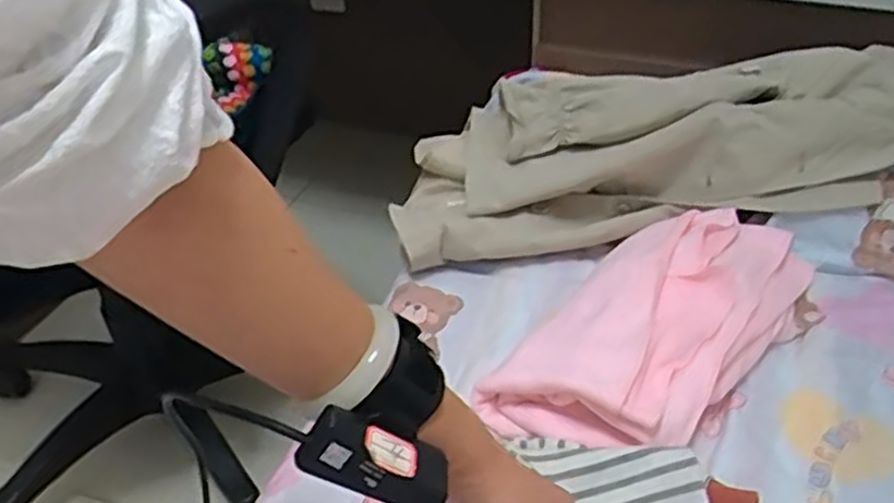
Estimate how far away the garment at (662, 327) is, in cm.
72.7
